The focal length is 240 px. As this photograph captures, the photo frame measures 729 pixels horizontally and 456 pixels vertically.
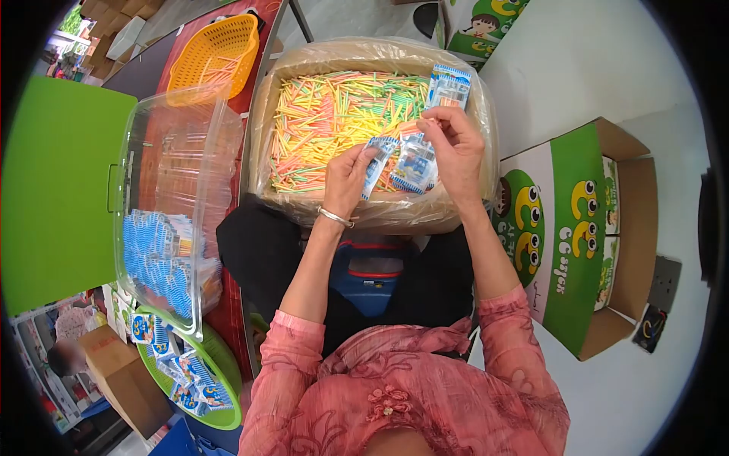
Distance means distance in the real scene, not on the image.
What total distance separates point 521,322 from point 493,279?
0.260ft

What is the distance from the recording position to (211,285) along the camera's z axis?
386 millimetres

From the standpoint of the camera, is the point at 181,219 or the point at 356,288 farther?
the point at 356,288

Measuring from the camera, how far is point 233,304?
44.9 cm

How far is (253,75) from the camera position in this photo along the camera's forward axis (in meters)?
0.377

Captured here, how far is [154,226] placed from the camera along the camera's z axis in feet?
1.179

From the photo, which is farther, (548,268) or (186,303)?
(186,303)

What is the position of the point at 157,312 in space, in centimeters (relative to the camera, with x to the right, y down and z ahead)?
(-43.1, 18.0, 33.9)

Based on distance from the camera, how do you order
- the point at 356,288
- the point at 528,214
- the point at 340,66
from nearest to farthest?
1. the point at 528,214
2. the point at 340,66
3. the point at 356,288

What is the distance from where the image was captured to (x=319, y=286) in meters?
0.333

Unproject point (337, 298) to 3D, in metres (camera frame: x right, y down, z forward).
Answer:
(-0.042, 0.141, 0.463)

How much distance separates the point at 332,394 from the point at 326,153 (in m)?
0.407

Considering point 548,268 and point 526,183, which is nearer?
point 548,268

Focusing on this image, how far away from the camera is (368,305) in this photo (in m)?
0.542

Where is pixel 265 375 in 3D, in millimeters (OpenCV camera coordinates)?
(-126, 200, 257)

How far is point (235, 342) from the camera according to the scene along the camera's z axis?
460 mm

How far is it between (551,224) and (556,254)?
4.7 centimetres

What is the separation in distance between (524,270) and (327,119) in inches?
18.87

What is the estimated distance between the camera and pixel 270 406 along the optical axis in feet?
0.670

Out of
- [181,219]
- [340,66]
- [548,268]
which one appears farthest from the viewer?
[181,219]

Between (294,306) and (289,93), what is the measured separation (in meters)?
0.397

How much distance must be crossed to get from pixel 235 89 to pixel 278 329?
1.426 ft

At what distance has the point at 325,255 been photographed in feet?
1.098
